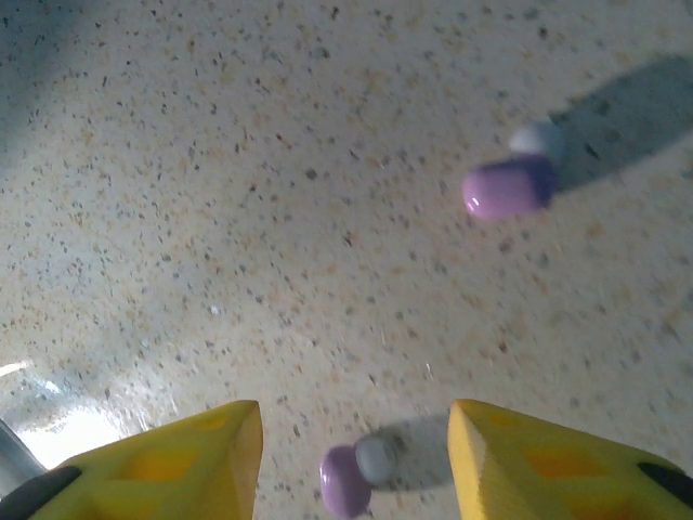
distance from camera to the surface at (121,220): 0.17 metres
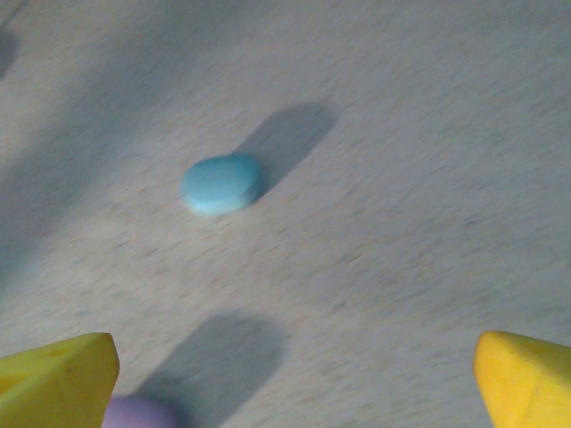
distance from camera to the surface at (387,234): 0.24 metres
